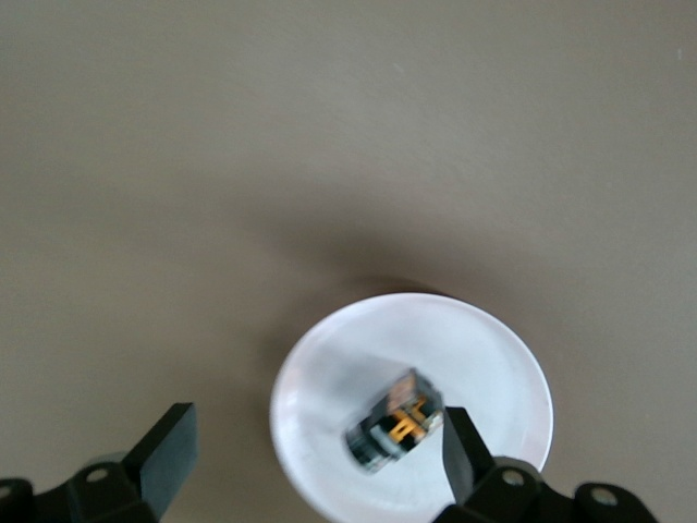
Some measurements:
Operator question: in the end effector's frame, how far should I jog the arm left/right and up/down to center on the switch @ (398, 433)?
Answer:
Right 4.1 centimetres; down 5.8 centimetres.
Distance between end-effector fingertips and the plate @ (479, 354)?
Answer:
About 14.8 centimetres.
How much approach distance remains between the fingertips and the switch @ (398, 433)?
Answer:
About 9.3 centimetres.
